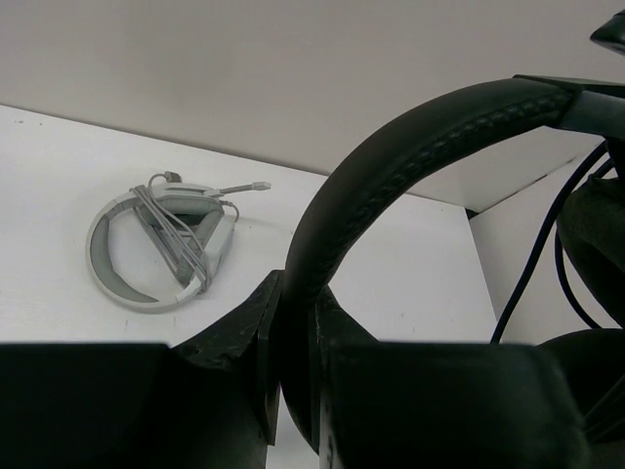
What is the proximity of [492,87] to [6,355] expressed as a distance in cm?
10.3

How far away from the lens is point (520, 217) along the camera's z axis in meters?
0.928

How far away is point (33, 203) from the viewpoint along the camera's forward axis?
528mm

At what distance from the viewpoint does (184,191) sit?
1.795 ft

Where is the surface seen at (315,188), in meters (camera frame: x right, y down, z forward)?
(0.007, -0.103, 0.794)

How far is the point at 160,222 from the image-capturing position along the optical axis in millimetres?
523

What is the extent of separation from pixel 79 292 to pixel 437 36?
594 millimetres

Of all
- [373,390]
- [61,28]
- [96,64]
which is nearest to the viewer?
[373,390]

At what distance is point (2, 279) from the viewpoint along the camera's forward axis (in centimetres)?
47.7

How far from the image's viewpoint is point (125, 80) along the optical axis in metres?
0.544

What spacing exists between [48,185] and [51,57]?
17.3 centimetres

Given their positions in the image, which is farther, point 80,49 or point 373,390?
point 80,49

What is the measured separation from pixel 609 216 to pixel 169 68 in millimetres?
555

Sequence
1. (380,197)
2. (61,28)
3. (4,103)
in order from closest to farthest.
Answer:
1. (380,197)
2. (61,28)
3. (4,103)

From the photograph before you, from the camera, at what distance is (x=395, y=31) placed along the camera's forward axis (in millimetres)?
503

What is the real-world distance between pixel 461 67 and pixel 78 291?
63.3cm

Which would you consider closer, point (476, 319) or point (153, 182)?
point (153, 182)

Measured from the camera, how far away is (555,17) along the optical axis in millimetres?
501

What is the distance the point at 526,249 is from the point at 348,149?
1.678 ft

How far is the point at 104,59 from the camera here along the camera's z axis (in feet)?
1.663

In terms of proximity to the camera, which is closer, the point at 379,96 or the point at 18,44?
the point at 18,44

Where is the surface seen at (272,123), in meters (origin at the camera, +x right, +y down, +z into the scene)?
(-0.068, -0.196, 0.657)

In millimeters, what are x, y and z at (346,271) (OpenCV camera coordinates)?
(65, 64, 746)
